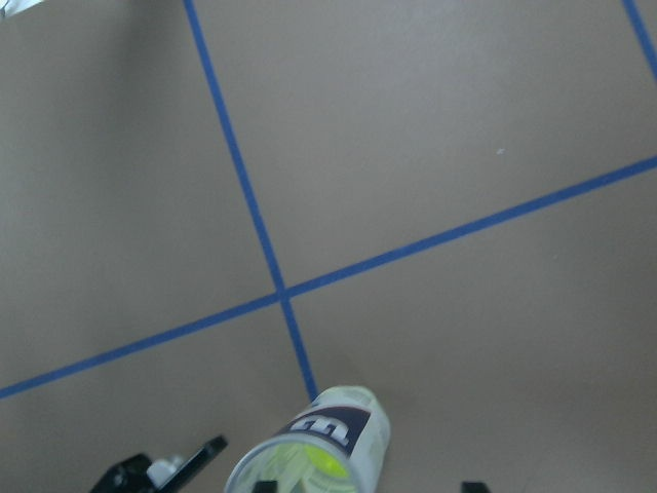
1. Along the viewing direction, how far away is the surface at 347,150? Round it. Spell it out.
forty-seven centimetres
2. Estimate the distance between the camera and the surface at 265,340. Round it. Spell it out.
forty-seven centimetres
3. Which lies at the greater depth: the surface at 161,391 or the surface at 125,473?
the surface at 161,391
